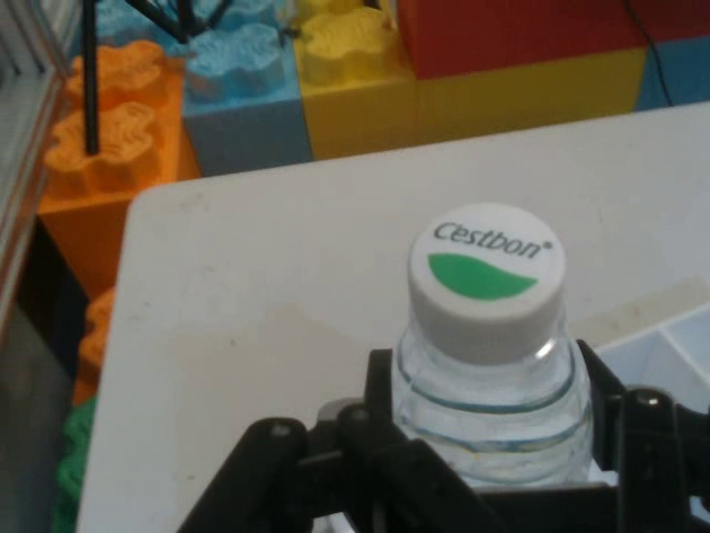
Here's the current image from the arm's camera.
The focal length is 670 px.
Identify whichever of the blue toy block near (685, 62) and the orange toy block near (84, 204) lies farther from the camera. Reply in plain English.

Of the blue toy block near (685, 62) and the orange toy block near (84, 204), the more distant from the viewpoint is the blue toy block.

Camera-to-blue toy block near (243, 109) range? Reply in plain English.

From where the picture was taken, the blue toy block near (243, 109) is about 32.7 inches away.

